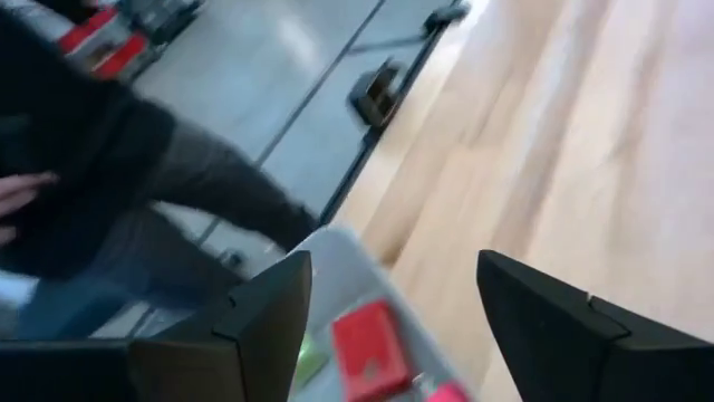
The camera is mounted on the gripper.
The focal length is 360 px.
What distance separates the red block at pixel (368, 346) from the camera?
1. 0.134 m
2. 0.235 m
2. 0.235 m
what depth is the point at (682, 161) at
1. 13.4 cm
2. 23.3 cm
2. 23.3 cm
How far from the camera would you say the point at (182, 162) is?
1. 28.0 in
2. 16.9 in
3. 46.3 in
1. 28.0 in
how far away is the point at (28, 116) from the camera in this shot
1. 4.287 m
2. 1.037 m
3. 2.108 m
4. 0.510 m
4. 0.510 m
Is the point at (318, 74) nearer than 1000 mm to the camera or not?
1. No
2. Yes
1. No
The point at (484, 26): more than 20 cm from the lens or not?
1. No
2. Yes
2. Yes
